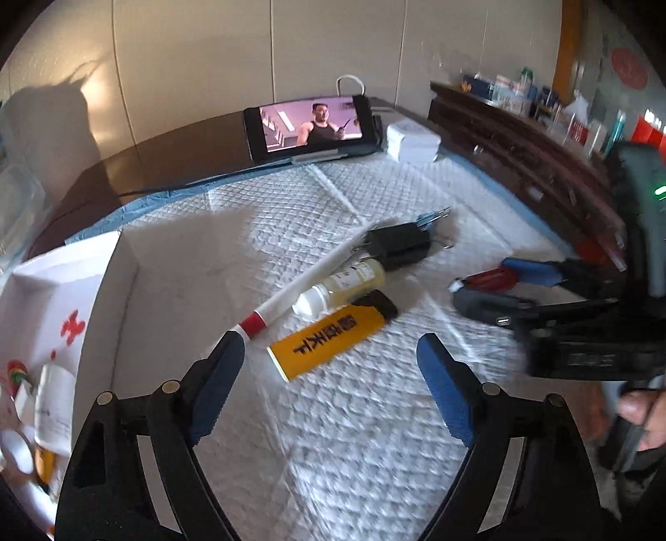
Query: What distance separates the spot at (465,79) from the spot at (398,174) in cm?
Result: 69.5 centimetres
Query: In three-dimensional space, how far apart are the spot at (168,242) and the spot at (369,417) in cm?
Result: 21.5 centimetres
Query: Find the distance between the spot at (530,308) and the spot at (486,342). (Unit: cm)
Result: 5.7 centimetres
